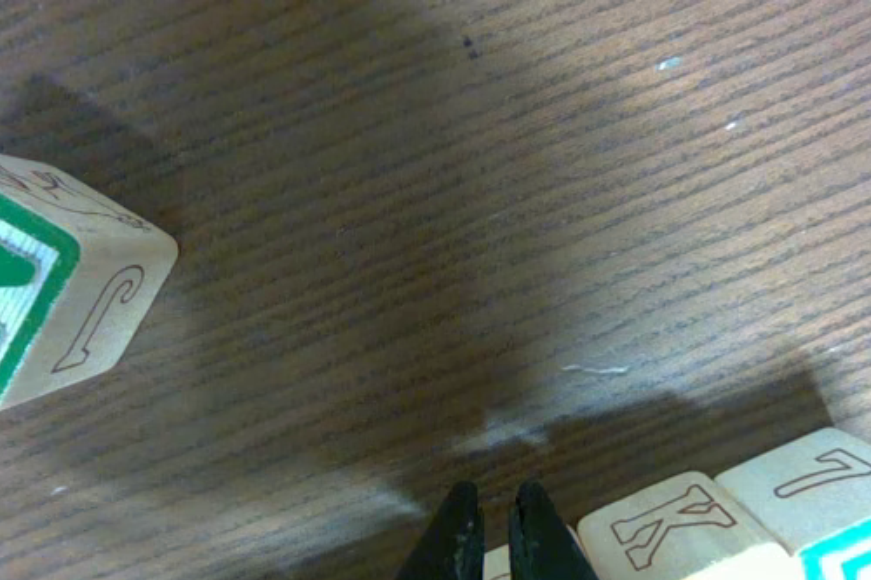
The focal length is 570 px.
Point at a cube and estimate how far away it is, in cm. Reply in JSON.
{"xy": [53, 263], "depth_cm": 7.6}
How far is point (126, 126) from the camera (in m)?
0.10
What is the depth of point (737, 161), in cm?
11.2
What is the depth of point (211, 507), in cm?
11.2
